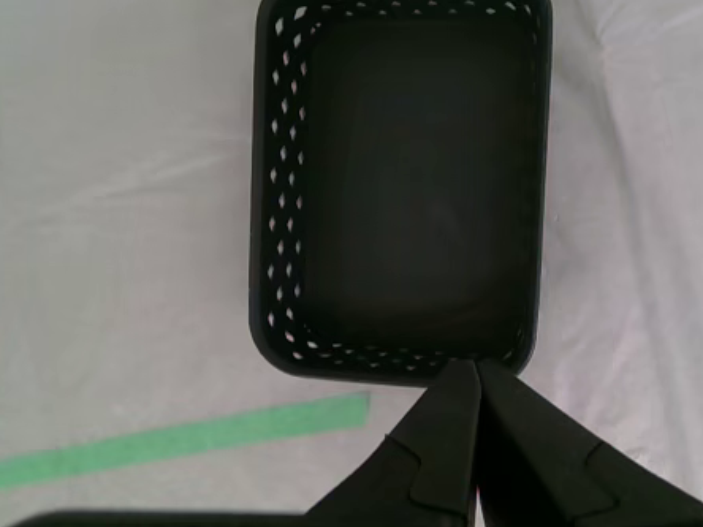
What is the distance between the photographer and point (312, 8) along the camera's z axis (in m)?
0.320

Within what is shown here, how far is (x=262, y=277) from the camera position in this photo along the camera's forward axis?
1.012 feet

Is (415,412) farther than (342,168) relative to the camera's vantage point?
No

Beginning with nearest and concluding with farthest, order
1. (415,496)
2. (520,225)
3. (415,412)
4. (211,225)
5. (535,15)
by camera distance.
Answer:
(415,496), (415,412), (535,15), (520,225), (211,225)

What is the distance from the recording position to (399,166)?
1.111 feet

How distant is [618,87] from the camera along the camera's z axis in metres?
0.304

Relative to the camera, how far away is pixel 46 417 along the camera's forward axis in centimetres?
41.1

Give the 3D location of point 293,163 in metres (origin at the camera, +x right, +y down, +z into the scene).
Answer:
(-0.030, -0.053, 0.334)

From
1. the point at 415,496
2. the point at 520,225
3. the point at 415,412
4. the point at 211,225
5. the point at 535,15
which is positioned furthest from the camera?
the point at 211,225

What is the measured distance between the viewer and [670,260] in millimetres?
301

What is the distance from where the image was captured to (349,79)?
1.126 ft

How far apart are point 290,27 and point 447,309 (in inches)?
6.58

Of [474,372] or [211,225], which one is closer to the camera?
[474,372]

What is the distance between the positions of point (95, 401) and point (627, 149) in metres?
0.347

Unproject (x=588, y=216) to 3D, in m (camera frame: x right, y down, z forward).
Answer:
(0.123, -0.025, 0.311)

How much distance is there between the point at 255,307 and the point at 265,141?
8.1cm

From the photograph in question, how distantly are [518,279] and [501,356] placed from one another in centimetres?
4.3

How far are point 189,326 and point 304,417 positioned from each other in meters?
0.088

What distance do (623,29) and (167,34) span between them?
25.5cm

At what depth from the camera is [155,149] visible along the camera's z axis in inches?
14.93

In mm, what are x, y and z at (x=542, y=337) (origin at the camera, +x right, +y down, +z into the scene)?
(102, 40, 321)

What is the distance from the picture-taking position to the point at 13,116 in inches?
15.93

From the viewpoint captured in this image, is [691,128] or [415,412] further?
[691,128]
